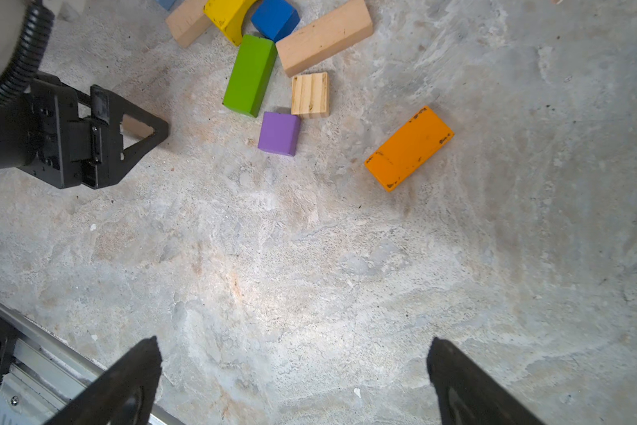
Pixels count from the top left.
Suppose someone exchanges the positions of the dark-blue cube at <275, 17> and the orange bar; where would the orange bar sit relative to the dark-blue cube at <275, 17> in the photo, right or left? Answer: Left.
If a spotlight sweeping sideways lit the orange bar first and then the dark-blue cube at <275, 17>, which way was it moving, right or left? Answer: Left.
